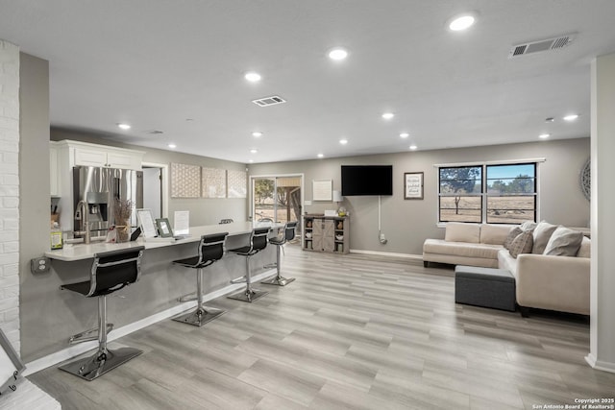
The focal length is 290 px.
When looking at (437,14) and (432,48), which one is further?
(432,48)

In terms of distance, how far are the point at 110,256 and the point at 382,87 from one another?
305 centimetres

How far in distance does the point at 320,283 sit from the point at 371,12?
3950 mm

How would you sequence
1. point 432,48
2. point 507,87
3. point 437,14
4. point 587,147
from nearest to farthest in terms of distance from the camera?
point 437,14 → point 432,48 → point 507,87 → point 587,147

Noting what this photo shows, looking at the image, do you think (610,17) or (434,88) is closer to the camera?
(610,17)

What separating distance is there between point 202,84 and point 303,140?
9.78ft

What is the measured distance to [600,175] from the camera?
2.43 m

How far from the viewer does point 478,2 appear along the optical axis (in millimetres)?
1766

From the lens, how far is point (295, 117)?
14.0 ft

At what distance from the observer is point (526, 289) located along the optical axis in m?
3.46

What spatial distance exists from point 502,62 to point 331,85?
156 cm

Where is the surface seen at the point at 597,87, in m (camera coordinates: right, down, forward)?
(2.45, -0.99, 2.46)

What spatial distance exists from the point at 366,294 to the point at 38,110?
13.8 feet

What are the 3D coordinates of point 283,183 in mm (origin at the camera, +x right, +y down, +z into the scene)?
(-732, -658, 9078)

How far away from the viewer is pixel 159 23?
1.99 meters

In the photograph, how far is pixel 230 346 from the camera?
9.18ft

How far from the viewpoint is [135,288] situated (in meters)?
3.15

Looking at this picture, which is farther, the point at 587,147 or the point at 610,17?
the point at 587,147

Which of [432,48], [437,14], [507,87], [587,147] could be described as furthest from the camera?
[587,147]

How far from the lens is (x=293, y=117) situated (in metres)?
4.27

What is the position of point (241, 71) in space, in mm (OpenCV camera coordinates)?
(-620, -1258, 2748)

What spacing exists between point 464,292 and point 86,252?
4.29 meters

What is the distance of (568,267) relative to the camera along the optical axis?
10.7 feet
